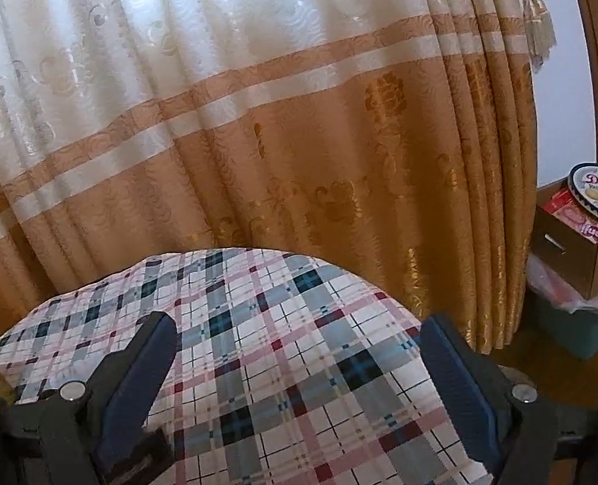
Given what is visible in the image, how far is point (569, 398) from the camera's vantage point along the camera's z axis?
59.5 centimetres

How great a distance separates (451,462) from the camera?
13.5 centimetres

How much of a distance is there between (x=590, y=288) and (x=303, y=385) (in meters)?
0.675

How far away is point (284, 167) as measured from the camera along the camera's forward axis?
0.567m

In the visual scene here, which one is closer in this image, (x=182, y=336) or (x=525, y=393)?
(x=525, y=393)

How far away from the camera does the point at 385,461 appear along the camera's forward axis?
14.9cm

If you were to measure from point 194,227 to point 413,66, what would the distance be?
1.315 feet

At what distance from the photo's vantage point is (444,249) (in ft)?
2.102

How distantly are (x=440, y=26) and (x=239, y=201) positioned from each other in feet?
1.308

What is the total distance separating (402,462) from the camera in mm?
146

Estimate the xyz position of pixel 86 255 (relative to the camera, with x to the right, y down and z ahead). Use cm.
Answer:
(-31.0, 2.3, 47.1)

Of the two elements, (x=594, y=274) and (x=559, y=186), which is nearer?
(x=594, y=274)

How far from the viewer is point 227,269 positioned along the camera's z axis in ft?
1.189

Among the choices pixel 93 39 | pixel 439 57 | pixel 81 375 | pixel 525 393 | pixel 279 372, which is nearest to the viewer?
pixel 525 393

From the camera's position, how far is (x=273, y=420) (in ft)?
0.646

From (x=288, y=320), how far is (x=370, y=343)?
7.1 cm

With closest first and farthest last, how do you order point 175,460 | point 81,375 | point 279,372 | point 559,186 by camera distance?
1. point 175,460
2. point 279,372
3. point 81,375
4. point 559,186

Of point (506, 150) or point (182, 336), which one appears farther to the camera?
point (506, 150)

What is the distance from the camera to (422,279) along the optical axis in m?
0.714

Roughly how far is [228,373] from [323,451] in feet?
0.328

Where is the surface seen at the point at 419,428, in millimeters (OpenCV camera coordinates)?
(60, 93, 158)

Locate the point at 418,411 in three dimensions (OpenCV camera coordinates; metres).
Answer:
(0.061, 0.088, 0.167)

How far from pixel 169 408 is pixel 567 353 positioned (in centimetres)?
88.8
